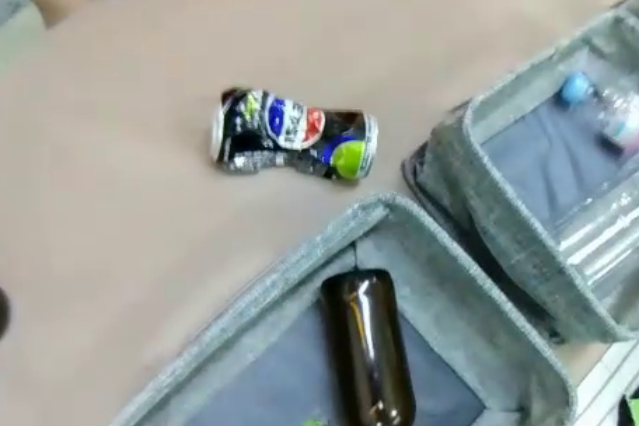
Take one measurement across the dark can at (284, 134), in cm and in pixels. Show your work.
Actual size ≈ 12.6 cm
Edges: (212, 128), (377, 142)
Apparent size = √((377 - 212)² + (142 - 128)²) = 166 px
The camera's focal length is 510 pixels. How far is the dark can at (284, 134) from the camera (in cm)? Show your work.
Distance from the camera = focal length · actual size / apparent size = 510 · 12.6 / 166 = 38.7 cm
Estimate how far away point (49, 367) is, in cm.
33.8
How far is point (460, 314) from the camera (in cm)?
41.0
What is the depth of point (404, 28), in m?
0.47
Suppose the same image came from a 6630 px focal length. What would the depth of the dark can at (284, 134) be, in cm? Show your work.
Distance from the camera = focal length · actual size / apparent size = 6630 · 12.6 / 166 = 503.2 cm
